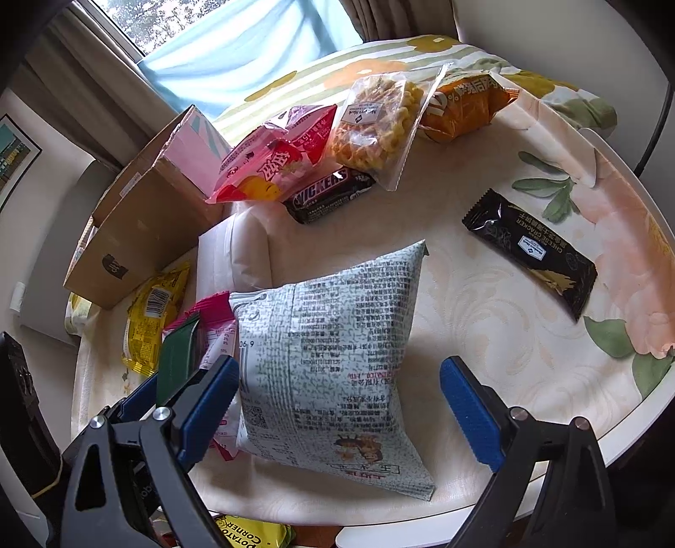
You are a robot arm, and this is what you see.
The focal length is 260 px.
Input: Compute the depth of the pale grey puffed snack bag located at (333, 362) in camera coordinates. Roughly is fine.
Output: 9 centimeters.
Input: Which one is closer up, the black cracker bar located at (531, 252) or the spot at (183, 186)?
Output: The black cracker bar located at (531, 252).
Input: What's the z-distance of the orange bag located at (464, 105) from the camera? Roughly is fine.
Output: 15 centimeters.
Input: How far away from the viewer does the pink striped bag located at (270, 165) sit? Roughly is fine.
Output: 17 centimeters.
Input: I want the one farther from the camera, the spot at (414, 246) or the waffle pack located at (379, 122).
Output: The waffle pack located at (379, 122).
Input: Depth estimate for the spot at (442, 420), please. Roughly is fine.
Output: 12 centimeters.
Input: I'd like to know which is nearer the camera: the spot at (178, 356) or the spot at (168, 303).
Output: The spot at (178, 356).
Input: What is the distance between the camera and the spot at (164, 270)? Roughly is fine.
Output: 27 centimeters.
